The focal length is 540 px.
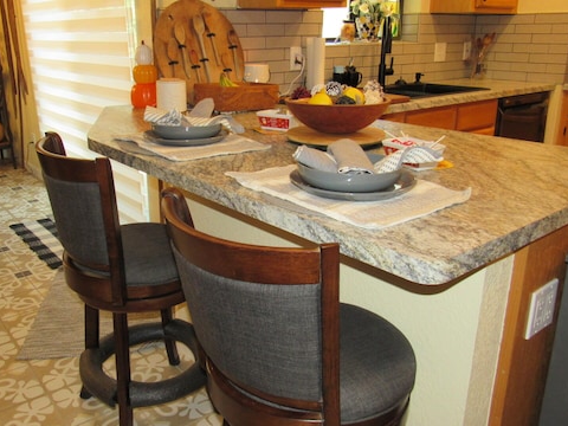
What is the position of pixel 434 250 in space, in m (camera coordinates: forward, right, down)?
(0.87, 0.24, 0.06)

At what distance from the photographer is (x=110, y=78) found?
3239mm

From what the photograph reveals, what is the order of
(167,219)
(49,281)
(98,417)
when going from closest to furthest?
(167,219)
(98,417)
(49,281)

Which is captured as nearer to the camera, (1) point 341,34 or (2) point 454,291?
(2) point 454,291

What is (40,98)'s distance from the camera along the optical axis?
15.0 ft

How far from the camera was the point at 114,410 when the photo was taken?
198 cm

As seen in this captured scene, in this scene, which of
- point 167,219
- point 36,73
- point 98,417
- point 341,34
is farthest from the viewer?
point 36,73

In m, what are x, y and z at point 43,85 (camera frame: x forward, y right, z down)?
(4.45, -2.01, -1.06)

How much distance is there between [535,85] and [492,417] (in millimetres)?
3398

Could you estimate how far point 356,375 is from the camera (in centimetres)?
100

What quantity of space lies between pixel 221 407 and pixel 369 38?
3.23m

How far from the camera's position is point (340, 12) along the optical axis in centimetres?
375

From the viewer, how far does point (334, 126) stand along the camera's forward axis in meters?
1.68

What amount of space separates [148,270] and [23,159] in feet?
14.6

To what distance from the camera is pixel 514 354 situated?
1238 mm

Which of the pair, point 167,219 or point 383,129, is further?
point 383,129

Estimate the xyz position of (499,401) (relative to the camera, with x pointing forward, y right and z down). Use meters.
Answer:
(1.25, 0.49, 0.43)

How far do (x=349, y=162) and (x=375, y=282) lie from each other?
44 cm

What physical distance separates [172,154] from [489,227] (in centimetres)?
88

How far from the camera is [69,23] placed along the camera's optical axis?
3.63 metres

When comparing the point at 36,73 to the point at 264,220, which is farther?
the point at 36,73

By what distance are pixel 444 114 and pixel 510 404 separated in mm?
2345

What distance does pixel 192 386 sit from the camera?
5.91 feet
